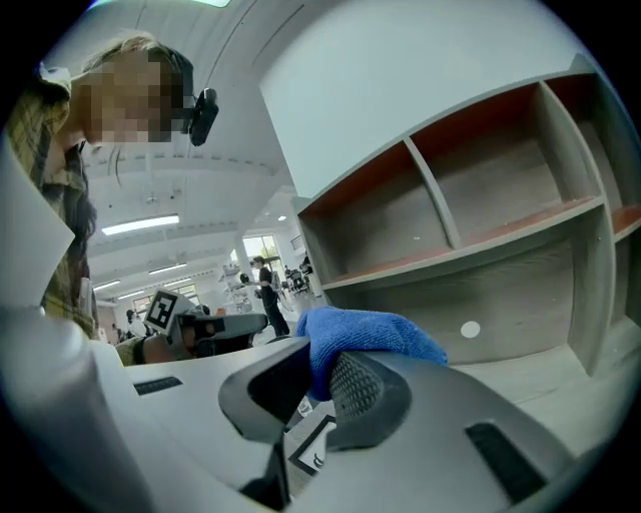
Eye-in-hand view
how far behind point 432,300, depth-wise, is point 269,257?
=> 3.59 m
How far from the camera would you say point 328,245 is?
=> 0.44 m
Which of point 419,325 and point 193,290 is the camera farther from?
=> point 193,290
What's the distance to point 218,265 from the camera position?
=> 3.76 m
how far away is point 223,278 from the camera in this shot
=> 3.40 m
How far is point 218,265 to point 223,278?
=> 0.64 m
